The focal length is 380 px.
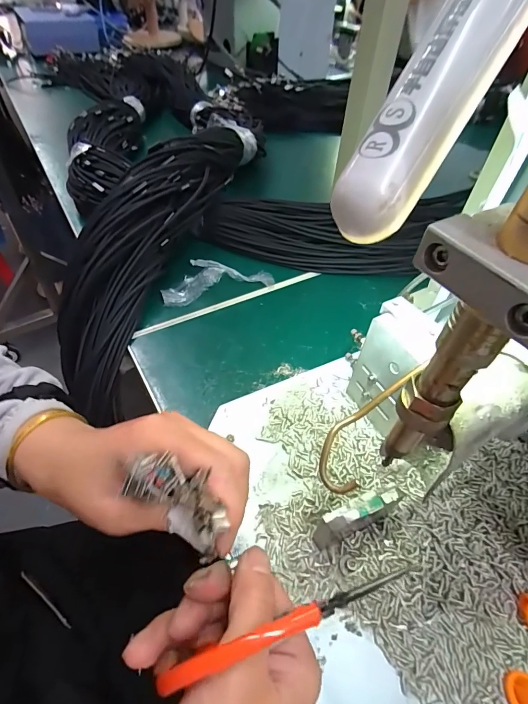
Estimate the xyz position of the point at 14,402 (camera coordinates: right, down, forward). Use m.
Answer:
(-0.166, 0.033, 0.246)

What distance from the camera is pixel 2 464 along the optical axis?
23.1 centimetres

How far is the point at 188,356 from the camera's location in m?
0.352

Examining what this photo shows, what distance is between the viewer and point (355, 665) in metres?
0.202

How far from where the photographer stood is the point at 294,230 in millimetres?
450

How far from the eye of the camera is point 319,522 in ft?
0.803

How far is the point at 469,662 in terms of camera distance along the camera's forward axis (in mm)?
206

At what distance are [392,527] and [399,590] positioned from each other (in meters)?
0.034

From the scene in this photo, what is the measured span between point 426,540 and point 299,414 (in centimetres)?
11.6

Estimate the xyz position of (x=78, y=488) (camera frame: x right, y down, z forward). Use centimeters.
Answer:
(-9.4, 6.8, 18.7)

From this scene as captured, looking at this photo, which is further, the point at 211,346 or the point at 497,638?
the point at 211,346

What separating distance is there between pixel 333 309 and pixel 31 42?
1273 mm

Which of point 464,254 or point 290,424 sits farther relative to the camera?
point 290,424

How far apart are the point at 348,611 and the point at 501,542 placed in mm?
109

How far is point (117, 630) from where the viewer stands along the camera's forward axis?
0.316 m

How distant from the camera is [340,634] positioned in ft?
0.689

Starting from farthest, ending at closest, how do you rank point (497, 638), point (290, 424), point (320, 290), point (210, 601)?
point (320, 290) → point (290, 424) → point (497, 638) → point (210, 601)

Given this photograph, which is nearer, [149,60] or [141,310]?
[141,310]

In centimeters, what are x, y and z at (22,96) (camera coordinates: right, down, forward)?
(-60.5, -63.7, 93.2)

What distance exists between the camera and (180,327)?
0.379 meters

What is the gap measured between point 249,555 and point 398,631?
10.2 centimetres

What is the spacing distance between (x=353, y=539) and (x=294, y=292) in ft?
0.850

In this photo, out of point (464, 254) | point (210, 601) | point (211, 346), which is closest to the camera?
point (464, 254)
